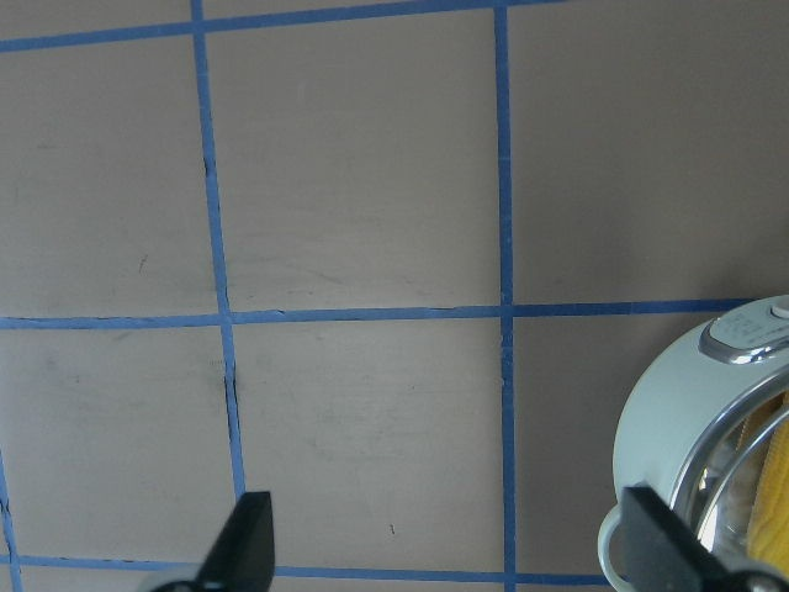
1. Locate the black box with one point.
no black box in view
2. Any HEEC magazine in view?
nope
